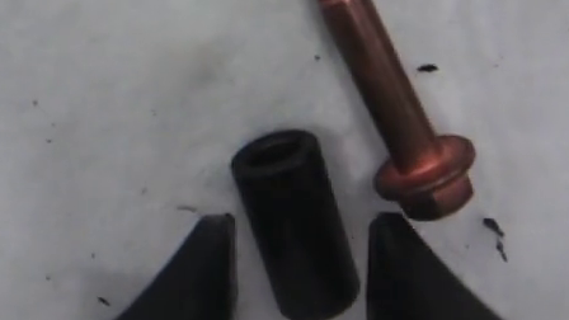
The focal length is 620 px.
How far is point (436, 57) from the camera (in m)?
0.129
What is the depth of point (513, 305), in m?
0.151
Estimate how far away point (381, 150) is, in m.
0.136
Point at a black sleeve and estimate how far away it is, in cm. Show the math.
Location: (294, 227)
Edges: (267, 134), (330, 317)
Size in pixels = √((330 − 267)² + (317 − 134)²) = 194 px
Actual size ≈ 4.0 cm
Depth = focal length × actual size ÷ size in pixels = 620 × 4.0 ÷ 194 = 12.8 cm
